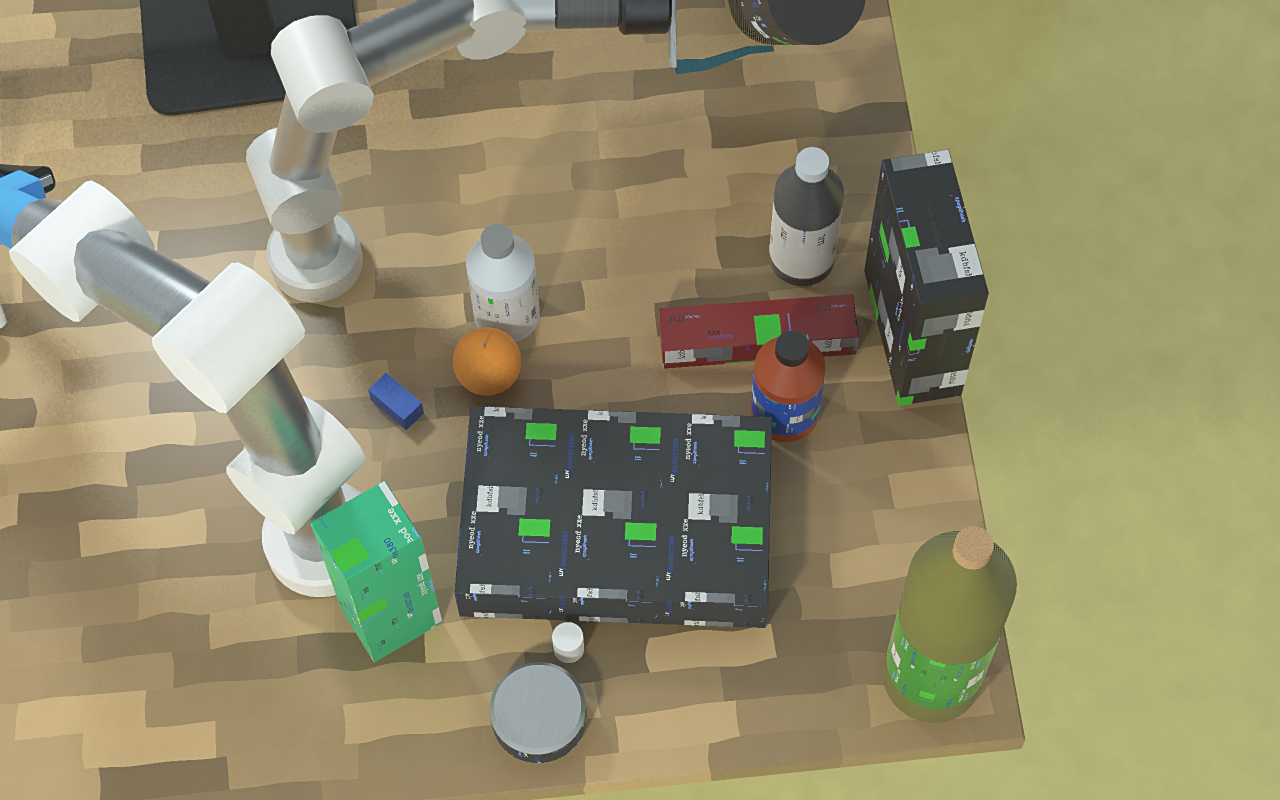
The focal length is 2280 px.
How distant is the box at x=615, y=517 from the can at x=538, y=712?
As the crow flies, the can at x=538, y=712 to the box at x=615, y=517 is 0.19 metres.
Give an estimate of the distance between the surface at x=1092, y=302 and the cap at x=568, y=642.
In the real scene, the surface at x=1092, y=302 and the cap at x=568, y=642 are separated by 1.48 metres, point to point.
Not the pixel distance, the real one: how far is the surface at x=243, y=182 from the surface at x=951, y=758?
Between the surface at x=243, y=182 and the surface at x=951, y=758, the distance is 1.27 metres.
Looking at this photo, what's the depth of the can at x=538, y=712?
From the viewpoint of this photo, the can at x=538, y=712 is 2.00 metres away.
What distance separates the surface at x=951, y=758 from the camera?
In camera coordinates, the surface at x=951, y=758 has a depth of 2.98 metres.
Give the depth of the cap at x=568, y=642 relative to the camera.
Measured from the camera, the cap at x=568, y=642 is 2.03 metres away.
